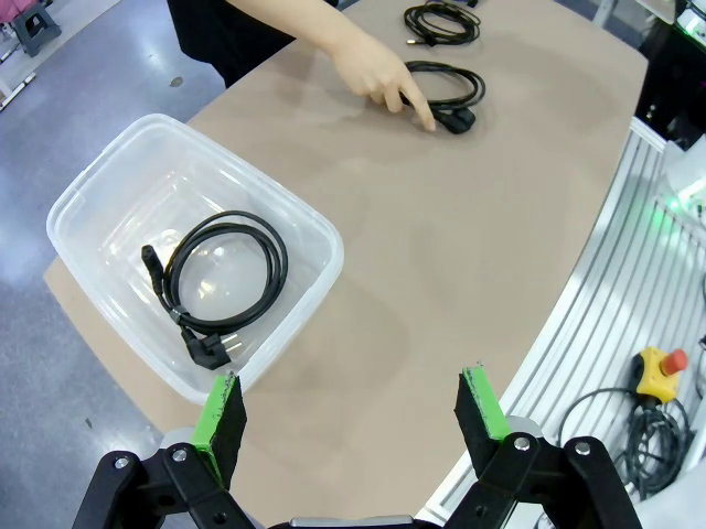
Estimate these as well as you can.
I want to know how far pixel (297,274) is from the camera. 46.1 centimeters
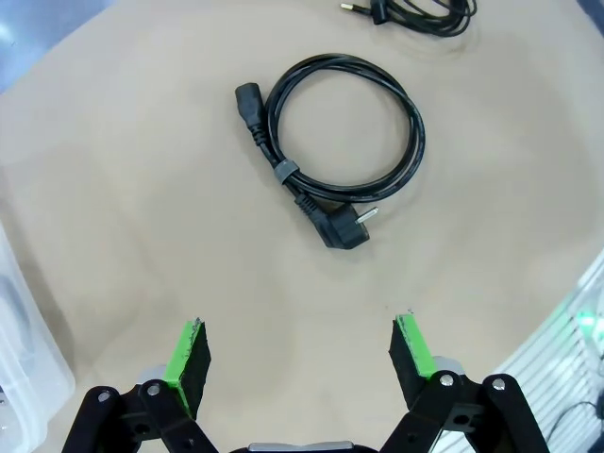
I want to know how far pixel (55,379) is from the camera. 24.3 centimeters
